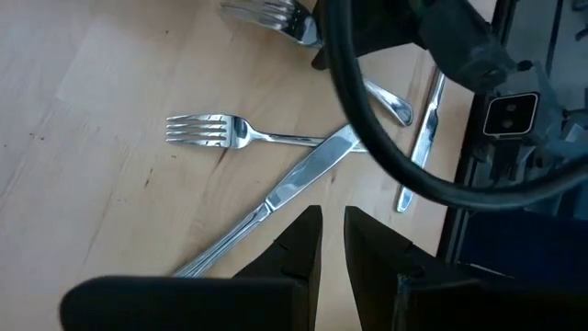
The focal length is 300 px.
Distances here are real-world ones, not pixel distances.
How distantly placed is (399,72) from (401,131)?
0.178 ft

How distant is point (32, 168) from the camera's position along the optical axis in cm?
15.6

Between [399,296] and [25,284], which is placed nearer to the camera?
[399,296]

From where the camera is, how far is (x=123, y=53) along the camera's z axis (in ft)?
0.576

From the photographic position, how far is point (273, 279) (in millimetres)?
36

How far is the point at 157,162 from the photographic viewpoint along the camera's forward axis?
0.601ft

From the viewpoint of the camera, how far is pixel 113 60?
0.568 feet

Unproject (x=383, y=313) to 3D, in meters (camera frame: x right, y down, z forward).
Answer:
(0.020, 0.033, 0.067)

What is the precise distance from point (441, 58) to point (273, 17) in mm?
124

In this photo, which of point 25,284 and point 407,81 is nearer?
point 25,284

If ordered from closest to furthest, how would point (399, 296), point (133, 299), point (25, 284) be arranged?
point (133, 299), point (399, 296), point (25, 284)

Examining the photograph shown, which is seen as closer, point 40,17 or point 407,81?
point 40,17

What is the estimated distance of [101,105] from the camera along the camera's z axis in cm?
17.0

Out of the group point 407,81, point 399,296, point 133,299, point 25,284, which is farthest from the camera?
point 407,81

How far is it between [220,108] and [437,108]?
212 millimetres

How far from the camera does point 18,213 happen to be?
15.4cm

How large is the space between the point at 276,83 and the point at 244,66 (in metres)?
0.025

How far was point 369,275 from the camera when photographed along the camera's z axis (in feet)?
0.250

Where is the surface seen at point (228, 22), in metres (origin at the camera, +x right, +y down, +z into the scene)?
(-0.047, -0.101, 0.204)

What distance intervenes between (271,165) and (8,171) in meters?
0.145

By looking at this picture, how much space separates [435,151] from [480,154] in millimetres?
60

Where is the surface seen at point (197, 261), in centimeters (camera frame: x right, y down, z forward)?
(-6.3, 5.9, 19.0)

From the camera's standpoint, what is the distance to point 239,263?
204mm
